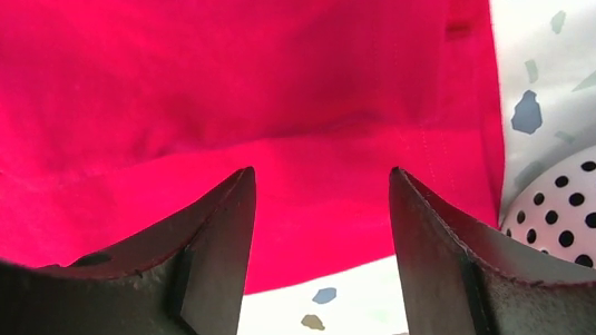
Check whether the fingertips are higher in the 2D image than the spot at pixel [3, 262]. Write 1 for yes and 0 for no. 1
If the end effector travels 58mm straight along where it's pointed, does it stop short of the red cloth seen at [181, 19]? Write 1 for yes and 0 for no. 0
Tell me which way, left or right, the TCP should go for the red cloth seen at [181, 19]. left
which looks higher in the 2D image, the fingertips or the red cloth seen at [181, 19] the red cloth seen at [181, 19]
